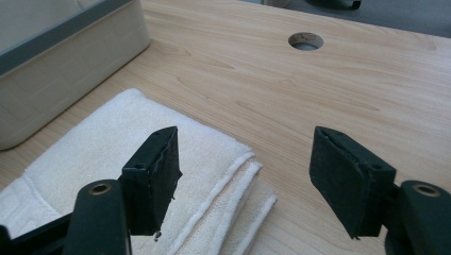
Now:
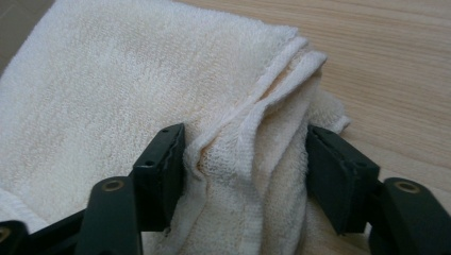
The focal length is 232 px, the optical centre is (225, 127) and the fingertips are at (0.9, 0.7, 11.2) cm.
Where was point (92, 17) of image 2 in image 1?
[138, 115]
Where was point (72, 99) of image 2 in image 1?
[111, 159]
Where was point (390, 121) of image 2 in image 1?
[294, 204]
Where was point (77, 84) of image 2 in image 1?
[116, 151]
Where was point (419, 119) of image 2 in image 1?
[308, 205]
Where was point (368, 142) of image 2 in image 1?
[281, 216]
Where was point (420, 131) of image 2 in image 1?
[308, 212]
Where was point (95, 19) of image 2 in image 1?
[139, 116]
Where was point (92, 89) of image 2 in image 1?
[124, 156]
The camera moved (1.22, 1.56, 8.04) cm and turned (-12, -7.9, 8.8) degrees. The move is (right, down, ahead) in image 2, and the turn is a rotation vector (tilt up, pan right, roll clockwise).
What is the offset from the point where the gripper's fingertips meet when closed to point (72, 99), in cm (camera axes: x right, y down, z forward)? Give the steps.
Match in image 1: (111, 159)
Lens distortion: small
Corrected for the turn = (111, 159) rotated by (12, 7.9, -8.8) degrees = (152, 123)
Shift in x = 152 - 72 = 80 px
Pixels from centre = 152 - 225 = -73 px
Depth = (focal length * move right - pixels from centre * move ahead) / shift = (232 * 1.22 - (-73) * 8.04) / 80 = (283.04 - (-586.92)) / 80 = 869.96 / 80 = 10.9 cm
Right of the camera = (x - centre x) * depth / focal length = (72 - 225) * 10.9 / 232 = -7.2 cm
Down from the camera = (y - centre y) * depth / focal length = (99 - 127) * 10.9 / 232 = -1.3 cm
From the fingertips = (right, down, depth) - fingertips = (-7.2, -1.3, 10.9) - (0.9, 0.7, 11.2) = (-8.1, -2.0, -0.3) cm
Is that point where the fingertips would close? no
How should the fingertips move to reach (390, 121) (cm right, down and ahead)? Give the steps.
Match in image 1: (294, 204)
Lens distortion: small
Corrected for the turn = (294, 204) rotated by (12, 7.9, -8.8) degrees = (334, 142)
Shift in x = 334 - 390 = -56 px
Pixels from centre = 334 - 225 = 109 px
Depth = (focal length * move right - pixels from centre * move ahead) / shift = (232 * 1.22 - 109 * 8.04) / (-56) = (283.04 - 876.36) / (-56) = -593.32 / (-56) = 10.6 cm
Right of the camera ≈ 7.7 cm
Down from the camera ≈ -0.3 cm
From the fingertips = (right, down, depth) - fingertips = (7.7, -0.3, 10.6) - (0.9, 0.7, 11.2) = (6.8, -1.0, -0.6) cm
Is that point where the fingertips would close? no
